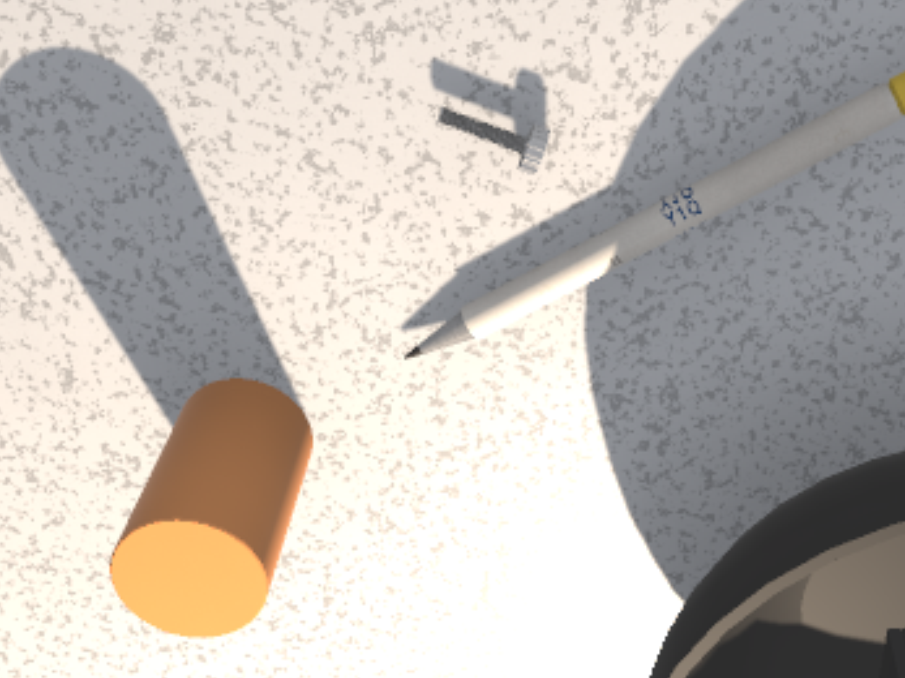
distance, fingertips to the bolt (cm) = 15.9
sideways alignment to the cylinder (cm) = 5.5 to the left
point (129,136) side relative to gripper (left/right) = left
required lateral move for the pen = right
